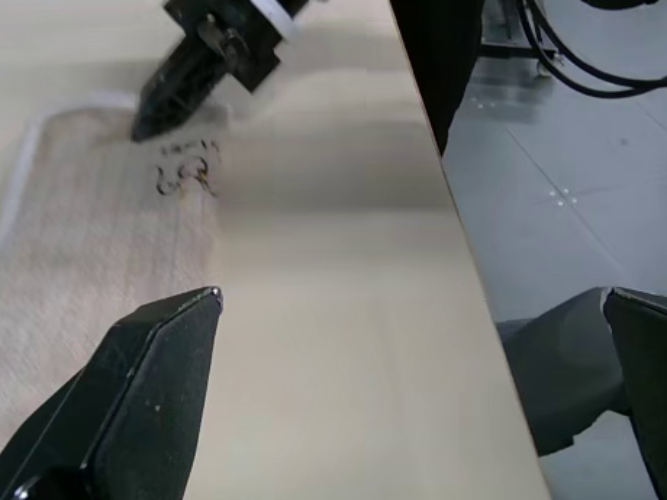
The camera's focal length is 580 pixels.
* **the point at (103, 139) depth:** 35.7 centimetres.
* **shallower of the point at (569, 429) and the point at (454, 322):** The point at (454, 322).
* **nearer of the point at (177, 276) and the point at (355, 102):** The point at (177, 276).
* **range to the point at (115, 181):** 32.9 centimetres.
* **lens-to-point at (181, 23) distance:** 31.5 centimetres.
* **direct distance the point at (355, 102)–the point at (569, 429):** 29.9 centimetres.
